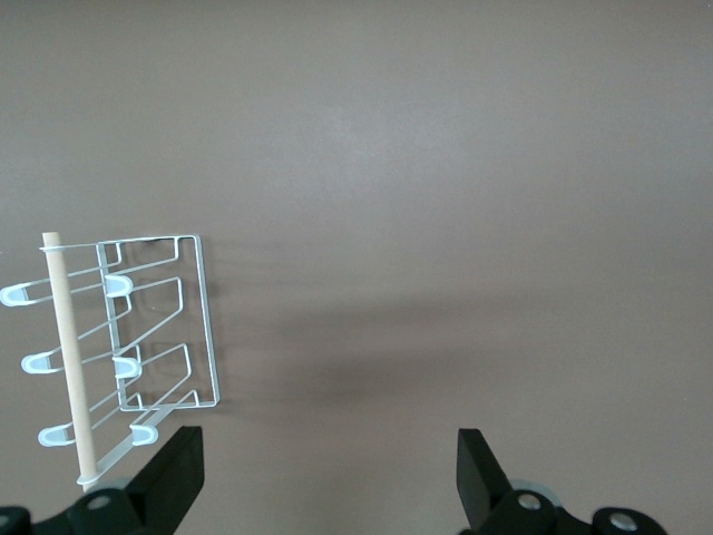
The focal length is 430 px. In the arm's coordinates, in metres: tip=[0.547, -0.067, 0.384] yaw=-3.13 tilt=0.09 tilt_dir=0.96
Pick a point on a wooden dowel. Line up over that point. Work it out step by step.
Wooden dowel: at (65, 346)
Going straight down, the gripper lands at: (368, 272)
Error right in the picture ~ -0.271 m
Error up in the picture ~ -0.037 m
Picture right, in the arm's axes = (cos(yaw), sin(yaw)) = (cos(-3.13), sin(-3.13)) = (-1.000, -0.012)
Picture up, in the arm's axes = (-sin(yaw), cos(yaw)) = (0.012, -1.000)
Move = error right * picture right + error up * picture up = -0.271 * (-1.000, -0.012) + (-0.037) * (0.012, -1.000) = (0.271, 0.040) m
New position = tip + move = (0.547, -0.067) + (0.271, 0.040) = (0.818, -0.027) m
Length of the move = sqrt(0.271**2 + 0.040**2) = 0.274 m
Lined up before the move (within 0.02 m)? 0.274 >= 0.02, so no
